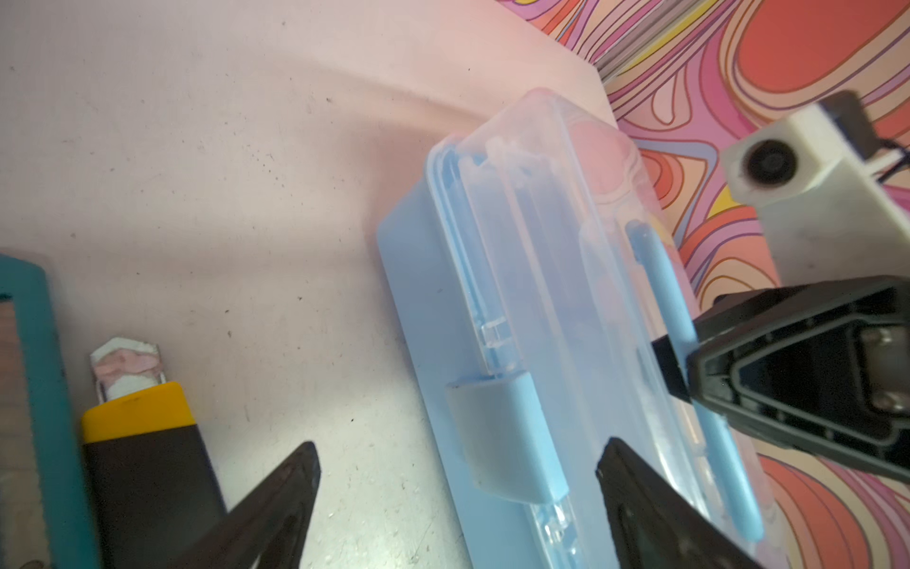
For a loop over y counting up from 0 in top-left-origin pixel coordinates, which is reached first, the blue latch or the blue handle?
the blue handle
If the gripper were lined up over the blue handle but meant to reach the blue latch, which way should it shift in the image, right or left?
left
If the image is cropped to the columns between its right edge and the blue latch's center, is the blue handle's center inside the crop?
yes
Which of the blue handle or the blue latch leaves more empty space between itself and the top of the image?
the blue latch
